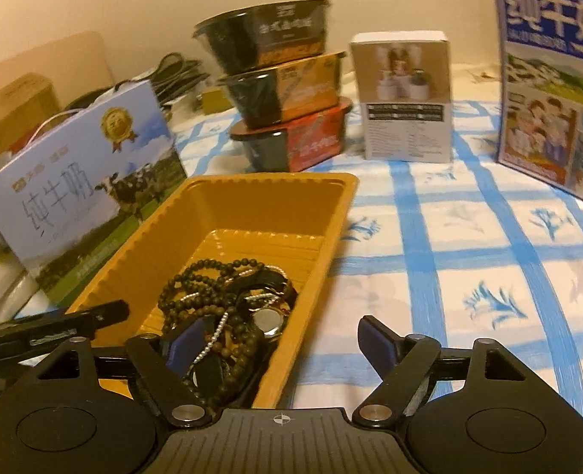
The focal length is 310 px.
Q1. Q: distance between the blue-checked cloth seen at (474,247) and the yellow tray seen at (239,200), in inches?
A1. Somewhere around 10.2in.

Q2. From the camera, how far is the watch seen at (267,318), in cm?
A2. Estimated at 23.5cm.

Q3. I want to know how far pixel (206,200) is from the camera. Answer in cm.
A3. Roughly 37.8cm.

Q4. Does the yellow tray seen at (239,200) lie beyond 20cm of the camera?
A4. Yes

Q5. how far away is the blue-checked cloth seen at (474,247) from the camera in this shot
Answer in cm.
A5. Roughly 28.0cm from the viewpoint.

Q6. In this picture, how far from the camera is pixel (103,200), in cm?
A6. About 35.6cm.

